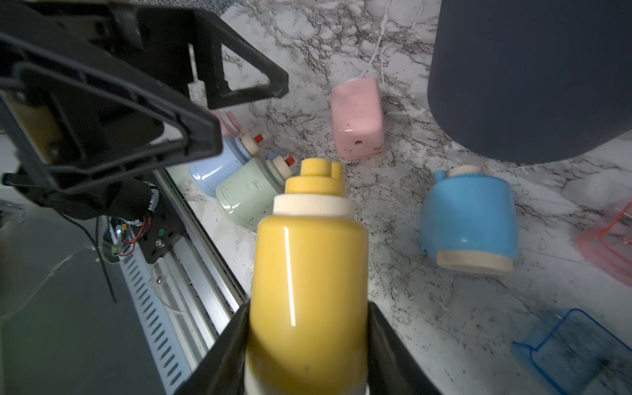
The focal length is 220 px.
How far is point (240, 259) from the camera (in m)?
0.298
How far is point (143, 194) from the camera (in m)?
0.347
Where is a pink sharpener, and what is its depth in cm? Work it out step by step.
Position in the image: (356, 102)
Endpoints: (332, 121), (382, 116)
Size in pixels = √((382 − 332)² + (121 − 116)²) = 50 px
Actual size ≈ 5.2 cm
Depth = focal length × actual size / size in pixels = 220 × 5.2 / 50 = 22.9 cm
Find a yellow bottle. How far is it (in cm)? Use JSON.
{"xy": [306, 351], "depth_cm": 7.1}
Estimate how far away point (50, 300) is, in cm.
37.3
